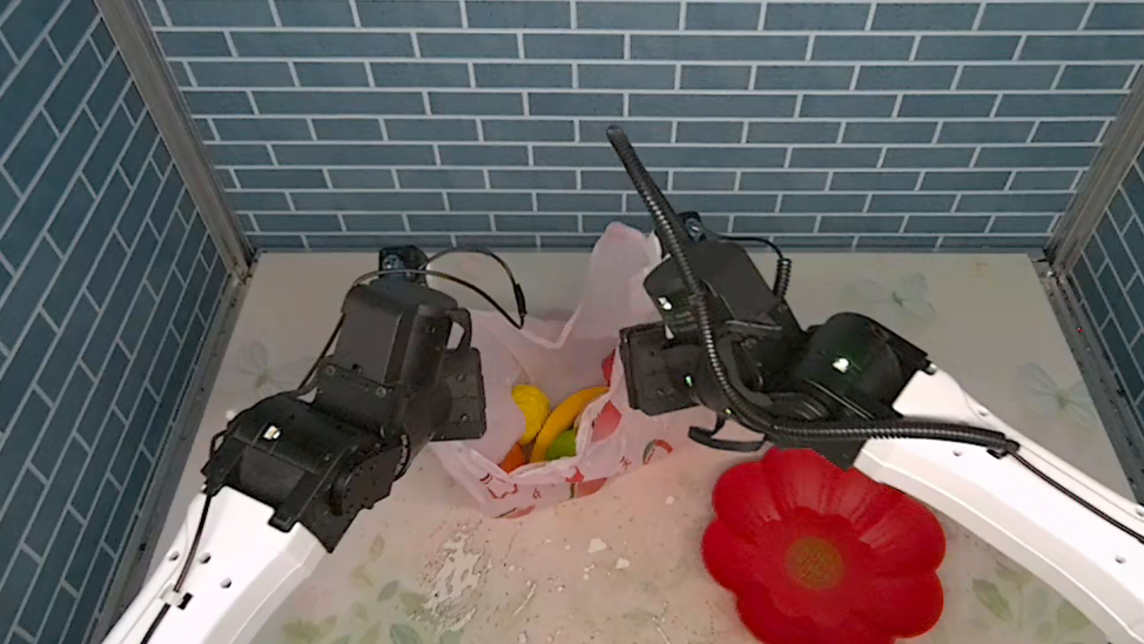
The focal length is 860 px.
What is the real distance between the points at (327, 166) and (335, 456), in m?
0.788
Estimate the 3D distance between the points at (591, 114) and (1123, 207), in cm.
71.1
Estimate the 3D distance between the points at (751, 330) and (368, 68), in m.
0.716
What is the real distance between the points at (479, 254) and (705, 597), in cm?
47.8
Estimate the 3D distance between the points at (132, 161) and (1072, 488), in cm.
102.6
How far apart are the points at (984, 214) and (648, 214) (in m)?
0.894
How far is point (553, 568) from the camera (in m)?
0.937
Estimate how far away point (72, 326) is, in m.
0.888
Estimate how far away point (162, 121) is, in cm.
106.8
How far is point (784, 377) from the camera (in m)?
0.505
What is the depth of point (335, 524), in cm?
48.9
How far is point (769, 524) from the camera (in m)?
0.968
